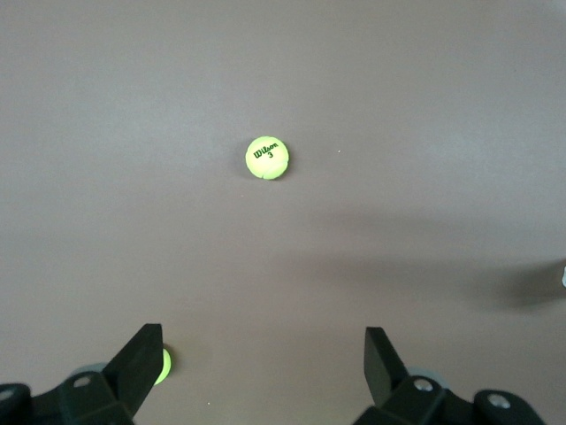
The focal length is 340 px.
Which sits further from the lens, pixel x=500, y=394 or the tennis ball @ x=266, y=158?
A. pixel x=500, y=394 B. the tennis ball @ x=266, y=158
B
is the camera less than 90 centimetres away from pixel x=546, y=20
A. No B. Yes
B
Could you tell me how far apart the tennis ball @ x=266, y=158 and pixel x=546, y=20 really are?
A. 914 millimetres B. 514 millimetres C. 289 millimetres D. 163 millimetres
B
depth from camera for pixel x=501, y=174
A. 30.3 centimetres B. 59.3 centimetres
B
